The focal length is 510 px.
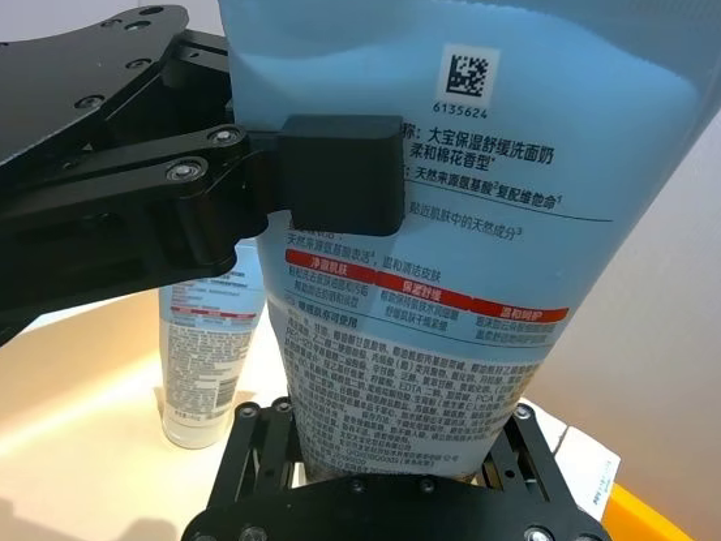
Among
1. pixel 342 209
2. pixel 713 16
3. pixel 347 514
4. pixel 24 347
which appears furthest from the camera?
pixel 24 347

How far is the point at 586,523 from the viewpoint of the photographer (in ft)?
0.379

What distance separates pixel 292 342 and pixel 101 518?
0.294m

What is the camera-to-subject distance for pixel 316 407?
0.397ft

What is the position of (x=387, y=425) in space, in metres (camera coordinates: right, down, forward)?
(0.006, 0.035, 0.115)

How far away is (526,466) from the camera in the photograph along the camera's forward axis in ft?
0.457

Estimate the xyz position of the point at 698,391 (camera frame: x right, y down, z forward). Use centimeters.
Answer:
(21.8, 7.8, 33.4)

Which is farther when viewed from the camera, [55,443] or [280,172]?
[55,443]

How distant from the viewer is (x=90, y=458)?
1.154 feet

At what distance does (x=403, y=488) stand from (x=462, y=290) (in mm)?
56

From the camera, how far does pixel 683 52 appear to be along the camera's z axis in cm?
6.8

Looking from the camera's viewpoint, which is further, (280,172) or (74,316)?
(74,316)

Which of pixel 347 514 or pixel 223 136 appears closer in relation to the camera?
pixel 223 136

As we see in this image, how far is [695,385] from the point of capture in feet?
1.097

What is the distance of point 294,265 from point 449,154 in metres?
0.037

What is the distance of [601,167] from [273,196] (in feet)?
0.176

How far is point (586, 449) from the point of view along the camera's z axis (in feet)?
1.095

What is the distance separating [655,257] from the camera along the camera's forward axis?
328 mm

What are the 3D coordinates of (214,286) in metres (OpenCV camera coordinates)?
(-0.090, 0.009, 0.313)

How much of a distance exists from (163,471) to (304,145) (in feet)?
1.140

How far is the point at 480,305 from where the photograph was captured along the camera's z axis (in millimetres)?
93

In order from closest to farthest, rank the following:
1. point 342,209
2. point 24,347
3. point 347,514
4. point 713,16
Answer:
point 713,16, point 342,209, point 347,514, point 24,347

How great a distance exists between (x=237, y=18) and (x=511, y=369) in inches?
3.17
